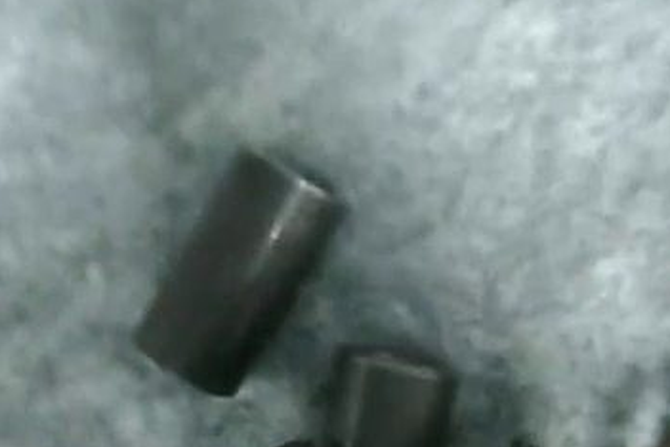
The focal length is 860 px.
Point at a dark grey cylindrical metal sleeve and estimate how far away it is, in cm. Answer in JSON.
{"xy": [266, 226], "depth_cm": 12.0}
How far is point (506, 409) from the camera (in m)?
0.127
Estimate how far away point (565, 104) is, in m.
0.126
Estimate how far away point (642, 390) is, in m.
0.123
